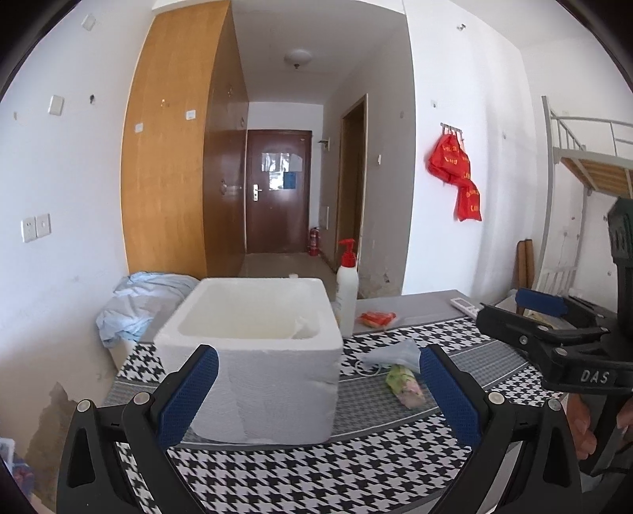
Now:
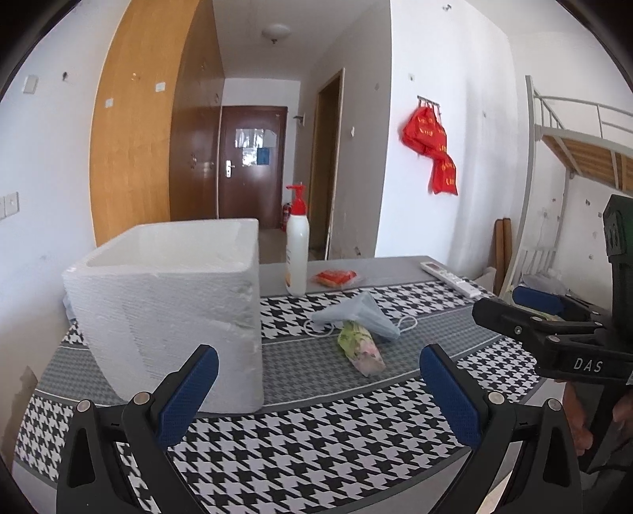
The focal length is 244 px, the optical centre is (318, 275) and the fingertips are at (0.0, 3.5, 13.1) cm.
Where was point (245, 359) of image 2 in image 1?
[329, 406]
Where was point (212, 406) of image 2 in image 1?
[287, 439]
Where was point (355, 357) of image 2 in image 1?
[402, 394]
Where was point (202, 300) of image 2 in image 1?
[302, 367]
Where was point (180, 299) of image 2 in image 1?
[283, 366]
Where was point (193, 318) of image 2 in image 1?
[293, 381]
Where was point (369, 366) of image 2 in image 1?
[413, 401]
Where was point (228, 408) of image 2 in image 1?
[303, 441]
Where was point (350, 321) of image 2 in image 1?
[397, 364]
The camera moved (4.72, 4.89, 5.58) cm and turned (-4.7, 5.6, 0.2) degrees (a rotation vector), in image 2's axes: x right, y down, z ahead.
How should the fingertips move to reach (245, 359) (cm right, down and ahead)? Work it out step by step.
Match in image 1: (329, 406)
Lens distortion: too large to triangulate
Depth by eye ≈ 18.3 cm
Right of the camera ≈ -5.9 cm
Down from the camera ≈ 6.8 cm
From the fingertips = (right, down, depth) − fingertips = (-5.9, 6.8, 18.3) − (0.0, 3.5, 13.1) = (-5.9, 3.3, 5.2) cm
Would closing now pinch that exact spot? no
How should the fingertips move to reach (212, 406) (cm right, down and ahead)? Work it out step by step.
Match in image 1: (287, 439)
Lens distortion: too large to triangulate
Depth by eye ≈ 20.1 cm
Right of the camera ≈ -10.5 cm
Down from the camera ≈ 13.0 cm
From the fingertips = (right, down, depth) − fingertips = (-10.5, 13.0, 20.1) − (0.0, 3.5, 13.1) = (-10.5, 9.5, 7.0) cm
Would closing now pinch that exact spot? no
